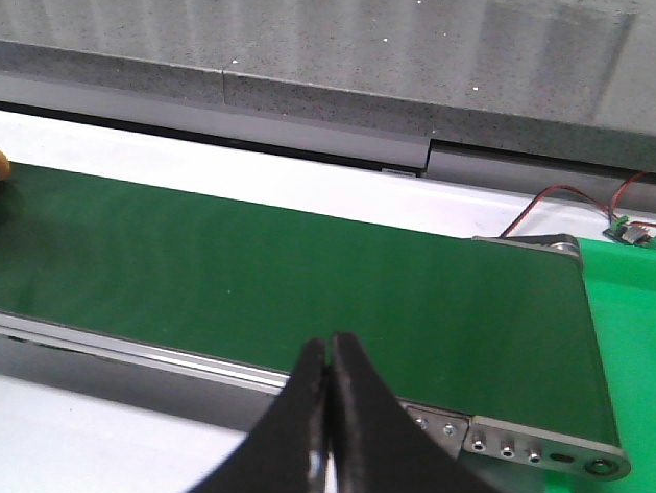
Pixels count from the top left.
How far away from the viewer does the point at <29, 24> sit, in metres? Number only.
0.619
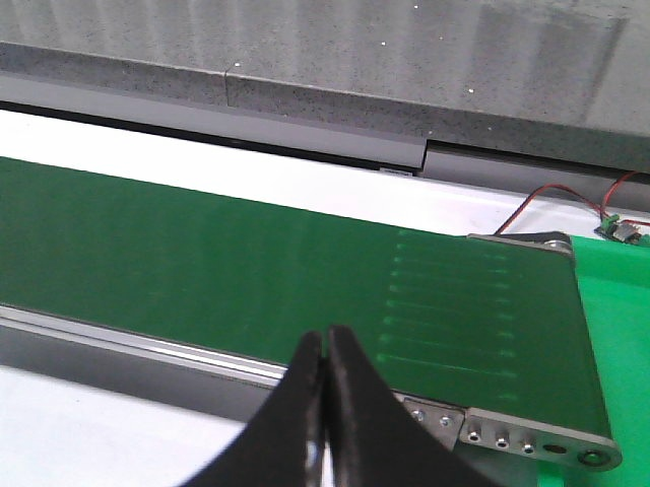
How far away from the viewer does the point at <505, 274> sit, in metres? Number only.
0.359
